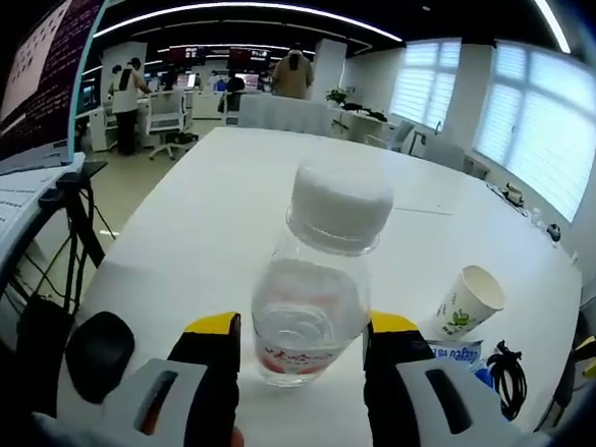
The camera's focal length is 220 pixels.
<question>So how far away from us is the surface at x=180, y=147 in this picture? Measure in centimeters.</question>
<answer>About 234.9cm from the camera.</answer>
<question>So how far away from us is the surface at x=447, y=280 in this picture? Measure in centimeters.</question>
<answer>About 27.6cm from the camera.</answer>
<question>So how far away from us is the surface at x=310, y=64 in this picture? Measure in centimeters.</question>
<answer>About 213.3cm from the camera.</answer>
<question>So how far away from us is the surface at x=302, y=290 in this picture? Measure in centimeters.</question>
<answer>About 7.0cm from the camera.</answer>
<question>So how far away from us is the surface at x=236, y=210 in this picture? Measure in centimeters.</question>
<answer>About 34.3cm from the camera.</answer>
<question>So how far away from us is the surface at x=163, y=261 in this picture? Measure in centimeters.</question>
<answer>About 22.8cm from the camera.</answer>
